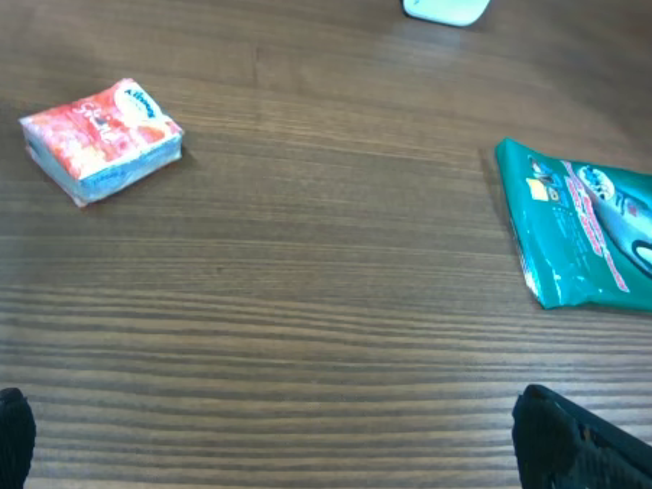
In the left-right direction, the packet at (626, 233) is displaced from the claw by 10 inches right.
Only counting the approach direction, the packet at (626, 233) is forward of the fingertip plane by 10 inches.
